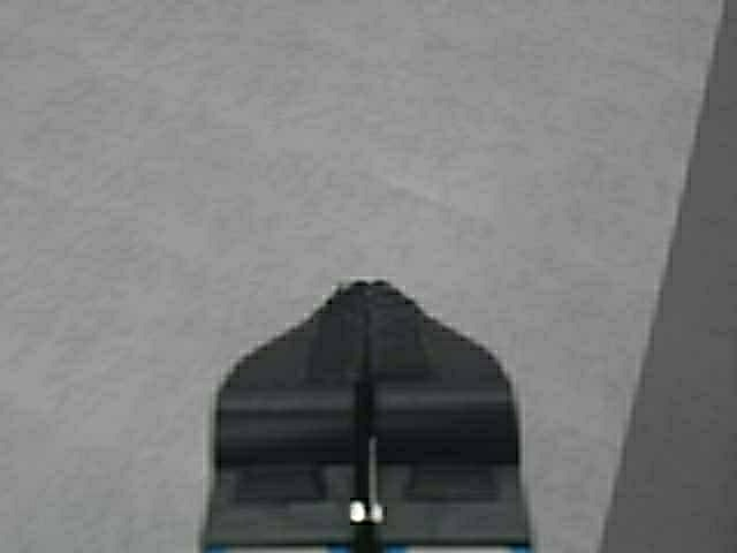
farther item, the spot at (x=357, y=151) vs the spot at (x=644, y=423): The spot at (x=357, y=151)
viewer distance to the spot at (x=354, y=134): 1.38 meters
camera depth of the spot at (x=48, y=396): 1.00 meters
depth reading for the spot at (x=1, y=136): 1.26 meters
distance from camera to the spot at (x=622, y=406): 1.12 meters
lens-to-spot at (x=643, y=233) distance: 1.34 meters
